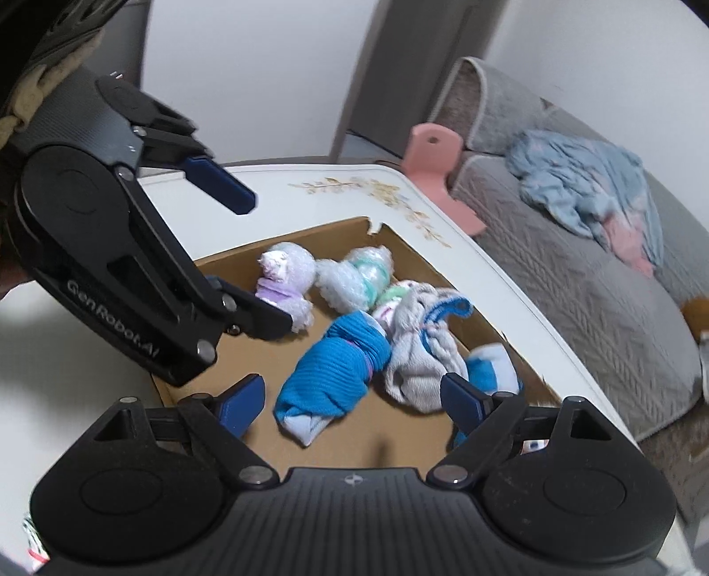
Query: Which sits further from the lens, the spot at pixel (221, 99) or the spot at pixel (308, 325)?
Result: the spot at pixel (221, 99)
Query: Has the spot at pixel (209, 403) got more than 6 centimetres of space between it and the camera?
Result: yes
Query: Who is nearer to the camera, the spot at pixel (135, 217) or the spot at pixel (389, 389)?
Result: the spot at pixel (135, 217)
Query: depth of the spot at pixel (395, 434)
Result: 21.8 centimetres
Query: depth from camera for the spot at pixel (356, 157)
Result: 180.9 centimetres
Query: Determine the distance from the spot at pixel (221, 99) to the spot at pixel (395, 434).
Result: 122.5 centimetres
